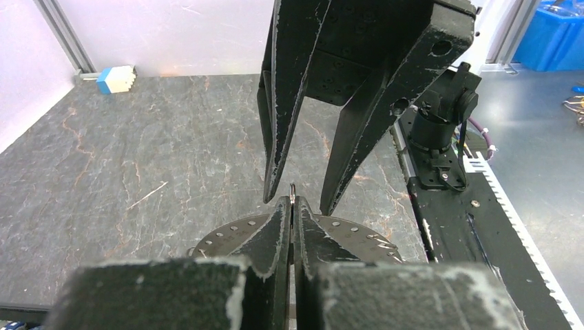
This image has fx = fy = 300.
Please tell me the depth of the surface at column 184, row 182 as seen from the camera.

46.5 centimetres, roughly.

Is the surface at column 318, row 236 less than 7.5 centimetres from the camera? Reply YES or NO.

NO

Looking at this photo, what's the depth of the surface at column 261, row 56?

Roughly 72.3 centimetres.

